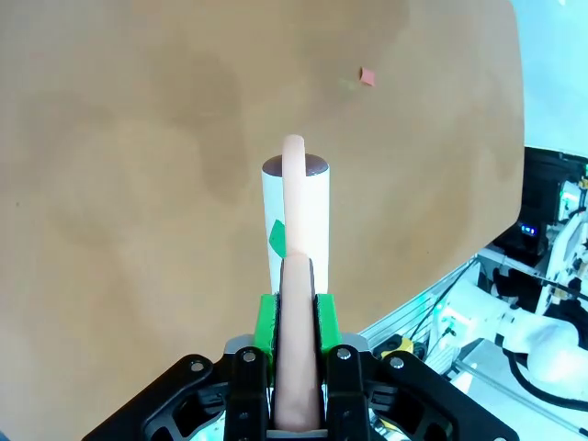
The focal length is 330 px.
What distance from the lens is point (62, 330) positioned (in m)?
0.28

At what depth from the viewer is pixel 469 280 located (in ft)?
2.74

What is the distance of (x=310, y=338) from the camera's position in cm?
11.7

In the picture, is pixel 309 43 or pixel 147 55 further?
pixel 309 43

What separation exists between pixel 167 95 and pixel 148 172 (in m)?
0.07

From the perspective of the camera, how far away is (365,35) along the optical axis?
0.37m

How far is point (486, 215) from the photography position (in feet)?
2.15

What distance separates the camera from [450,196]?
21.75 inches

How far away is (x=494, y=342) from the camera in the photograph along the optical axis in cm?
70.3

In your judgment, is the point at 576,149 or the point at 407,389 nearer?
the point at 407,389

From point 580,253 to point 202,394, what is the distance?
112.05 inches

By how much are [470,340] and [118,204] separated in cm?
88.1

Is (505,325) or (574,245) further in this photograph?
(574,245)

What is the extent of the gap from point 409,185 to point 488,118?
0.28 meters

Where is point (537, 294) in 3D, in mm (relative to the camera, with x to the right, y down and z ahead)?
(1519, 428, 1650)

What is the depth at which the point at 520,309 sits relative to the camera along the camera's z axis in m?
0.69

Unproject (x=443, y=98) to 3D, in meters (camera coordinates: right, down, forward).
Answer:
(0.245, -0.207, 0.481)

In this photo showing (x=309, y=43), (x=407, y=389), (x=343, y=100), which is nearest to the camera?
(x=407, y=389)

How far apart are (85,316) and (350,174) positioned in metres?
0.35

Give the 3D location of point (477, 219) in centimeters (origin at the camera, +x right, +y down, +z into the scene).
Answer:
(38.9, -1.4, 63.3)

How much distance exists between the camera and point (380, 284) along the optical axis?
509 mm

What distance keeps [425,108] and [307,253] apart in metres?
0.41

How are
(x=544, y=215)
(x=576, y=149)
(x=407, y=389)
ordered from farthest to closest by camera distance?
(x=544, y=215) > (x=576, y=149) > (x=407, y=389)
